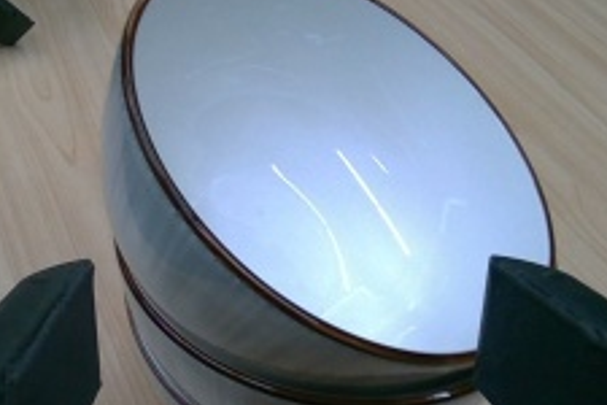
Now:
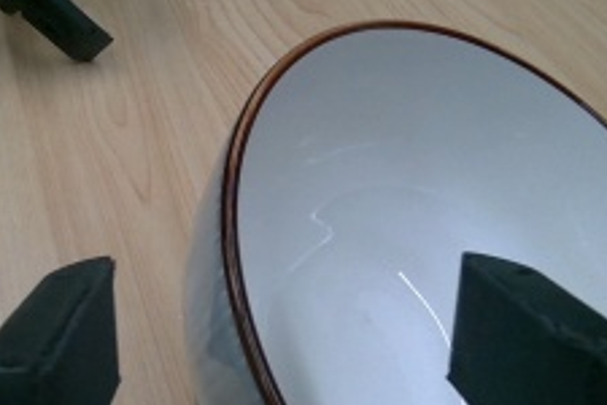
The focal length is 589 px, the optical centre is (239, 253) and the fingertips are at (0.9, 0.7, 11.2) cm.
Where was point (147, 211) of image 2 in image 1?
[73, 170]
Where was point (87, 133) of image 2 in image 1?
[14, 107]
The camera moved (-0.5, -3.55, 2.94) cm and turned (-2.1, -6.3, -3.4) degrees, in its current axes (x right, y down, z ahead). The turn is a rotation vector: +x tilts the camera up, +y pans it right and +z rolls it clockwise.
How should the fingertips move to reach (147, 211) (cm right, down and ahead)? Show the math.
Match in image 1: (73, 170)
Lens distortion: small
Without the rotation = (73, 170) rotated by (2.1, 6.3, 3.4) degrees = (146, 142)
Shift in y = 142 - 211 = -69 px
Pixels from centre = 142 - 253 = -111 px
Depth = (focal length · move down - pixels from centre · move ahead) / shift = (589 · (-3.55) - (-111) · 2.94) / (-69) = (-2090.95 - (-326.34)) / (-69) = -1764.61 / (-69) = 25.6 cm
Right of the camera = (x - centre x) · depth / focal length = (147 - 239) · 25.6 / 589 = -4.0 cm
Down from the camera = (y - centre y) · depth / focal length = (211 - 253) · 25.6 / 589 = -1.8 cm
From the fingertips = (right, down, depth) - fingertips = (-4.0, -1.8, 25.6) - (0.9, 0.7, 11.2) = (-4.9, -2.5, 14.4) cm
Would the fingertips close on that exact spot? no
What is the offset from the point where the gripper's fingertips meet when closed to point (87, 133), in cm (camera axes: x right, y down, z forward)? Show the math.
Match in image 1: (14, 107)
Lens distortion: small
Without the rotation = (14, 107) rotated by (2.1, 6.3, 3.4) degrees = (93, 78)
Shift in y = 78 - 133 = -55 px
Pixels from centre = 78 - 253 = -175 px
Depth = (focal length · move down - pixels from centre · move ahead) / shift = (589 · (-3.55) - (-175) · 2.94) / (-55) = (-2090.95 - (-514.5)) / (-55) = -1576.45 / (-55) = 28.7 cm
Right of the camera = (x - centre x) · depth / focal length = (87 - 239) · 28.7 / 589 = -7.4 cm
Down from the camera = (y - centre y) · depth / focal length = (133 - 253) · 28.7 / 589 = -5.8 cm
From the fingertips = (right, down, depth) - fingertips = (-7.4, -5.8, 28.7) - (0.9, 0.7, 11.2) = (-8.3, -6.5, 17.5) cm
Would the fingertips close on that exact spot? no
